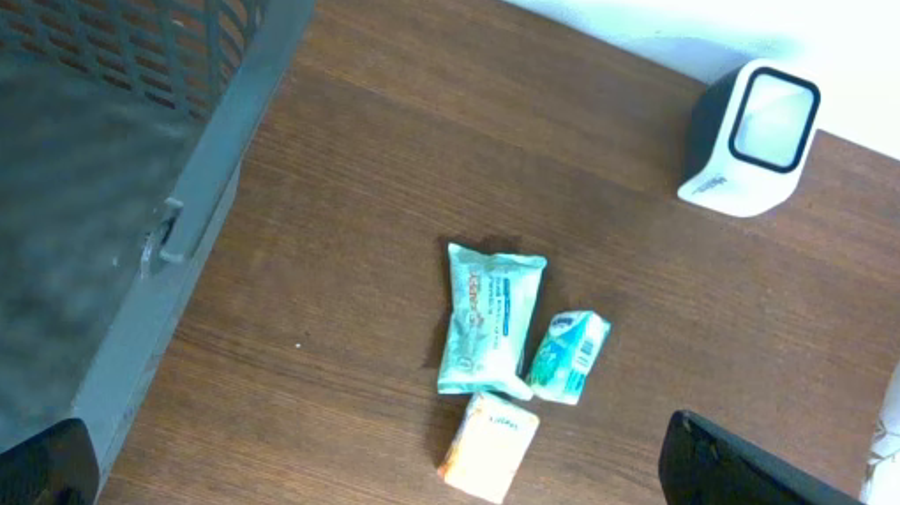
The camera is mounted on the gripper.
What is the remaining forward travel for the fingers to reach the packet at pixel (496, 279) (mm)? Approximately 358 mm
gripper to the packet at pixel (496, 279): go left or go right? Right
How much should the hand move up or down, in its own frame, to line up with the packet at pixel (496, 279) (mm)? 170 mm down
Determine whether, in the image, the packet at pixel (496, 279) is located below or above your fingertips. Above
